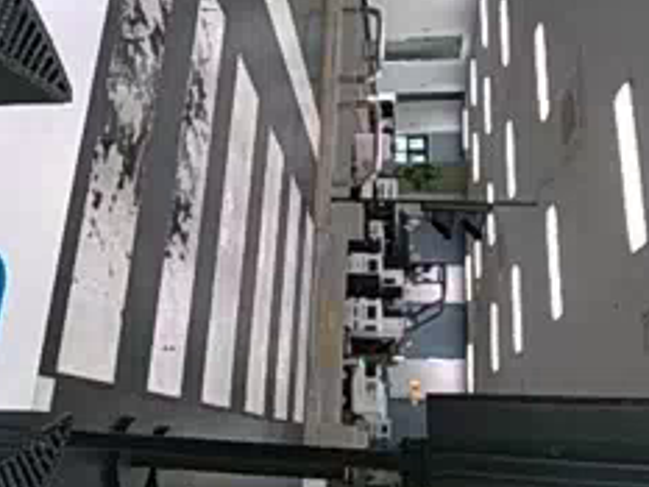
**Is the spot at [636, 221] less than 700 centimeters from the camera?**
yep

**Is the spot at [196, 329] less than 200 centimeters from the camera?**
nope

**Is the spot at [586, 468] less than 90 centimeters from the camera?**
nope

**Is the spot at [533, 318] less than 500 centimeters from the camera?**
nope

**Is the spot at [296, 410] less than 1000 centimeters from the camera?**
yep

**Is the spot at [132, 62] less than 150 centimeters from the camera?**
nope

